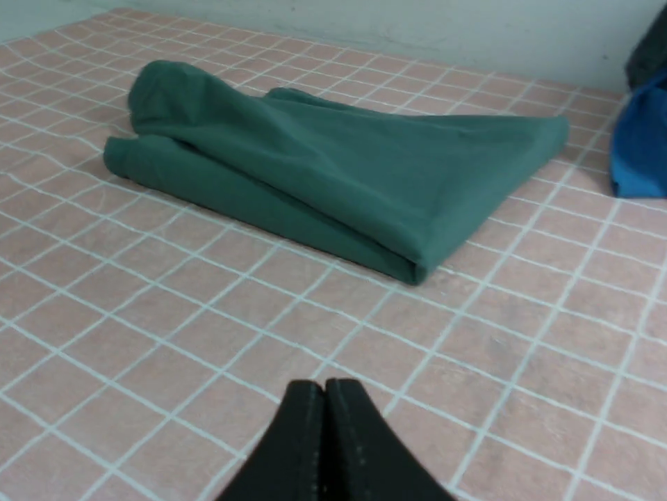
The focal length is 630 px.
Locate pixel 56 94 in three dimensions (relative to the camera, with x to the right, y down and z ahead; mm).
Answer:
(-344, -193, 775)

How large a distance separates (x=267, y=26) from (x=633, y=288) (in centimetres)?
65.5

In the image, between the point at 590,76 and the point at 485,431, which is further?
the point at 590,76

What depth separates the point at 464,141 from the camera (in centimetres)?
53.6

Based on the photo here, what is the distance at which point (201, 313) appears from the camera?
427 millimetres

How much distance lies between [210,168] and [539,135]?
0.889 feet

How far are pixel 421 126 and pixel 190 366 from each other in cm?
30.4

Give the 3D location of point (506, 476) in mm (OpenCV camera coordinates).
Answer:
(85, 112, 316)

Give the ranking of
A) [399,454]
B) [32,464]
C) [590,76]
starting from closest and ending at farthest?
[399,454] < [32,464] < [590,76]

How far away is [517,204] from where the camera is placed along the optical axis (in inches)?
20.51

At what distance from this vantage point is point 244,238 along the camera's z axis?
498mm

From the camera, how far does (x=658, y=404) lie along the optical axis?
0.353 m

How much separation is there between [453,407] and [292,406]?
0.268m

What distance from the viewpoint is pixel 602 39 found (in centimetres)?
68.6

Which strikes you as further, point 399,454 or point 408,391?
point 408,391

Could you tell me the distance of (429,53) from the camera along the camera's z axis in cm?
79.4

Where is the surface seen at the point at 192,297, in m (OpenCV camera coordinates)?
(-0.100, 0.033, 0.442)

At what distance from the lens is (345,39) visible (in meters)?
0.846

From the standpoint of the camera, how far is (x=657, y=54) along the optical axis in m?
0.532

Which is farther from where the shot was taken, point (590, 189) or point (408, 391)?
point (590, 189)

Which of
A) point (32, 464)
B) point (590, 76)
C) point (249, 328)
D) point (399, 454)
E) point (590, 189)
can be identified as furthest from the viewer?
point (590, 76)

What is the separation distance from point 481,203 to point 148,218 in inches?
10.79

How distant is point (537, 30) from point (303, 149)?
0.367 m
